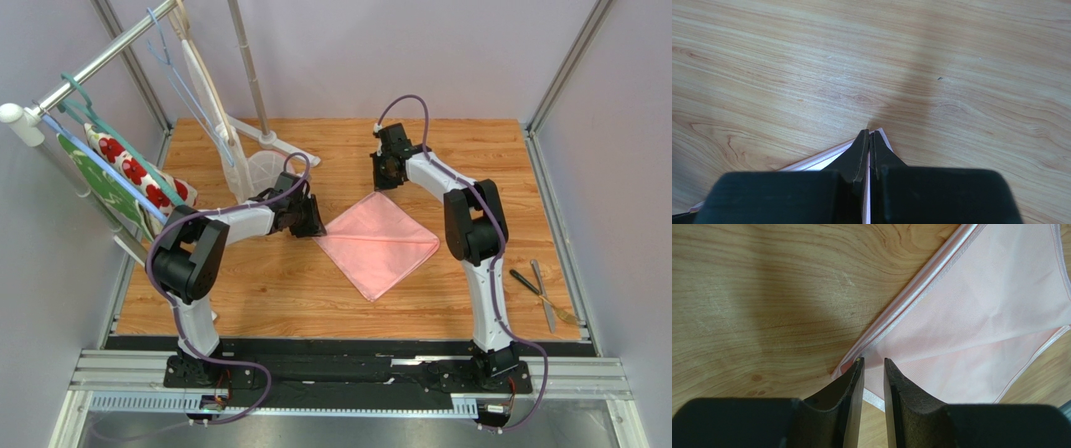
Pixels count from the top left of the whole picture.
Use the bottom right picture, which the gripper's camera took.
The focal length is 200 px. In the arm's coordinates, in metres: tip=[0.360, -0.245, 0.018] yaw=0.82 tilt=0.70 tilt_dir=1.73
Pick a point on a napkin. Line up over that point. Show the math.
Napkin: pixel (976, 317)
Where the gripper would land: (867, 358)
Gap right in the picture: about 0.118 m
Gap up in the picture: about 0.021 m
Picture right, in the arm's axes = (cos(yaw), sin(yaw)) = (cos(0.82), sin(0.82)) = (0.682, 0.731)
Picture up, in the arm's axes = (-sin(yaw), cos(yaw)) = (-0.731, 0.682)
Move = gap right * picture right + gap up * picture up = 0.118 * (0.682, 0.731) + 0.021 * (-0.731, 0.682) = (0.065, 0.101) m
Goal = tip + move = (0.360, -0.245) + (0.065, 0.101) = (0.425, -0.144) m
Distance to move = sqrt(0.065^2 + 0.101^2) = 0.120 m
Lined up before the move (within 0.02 m)? 0.120 >= 0.02, so no
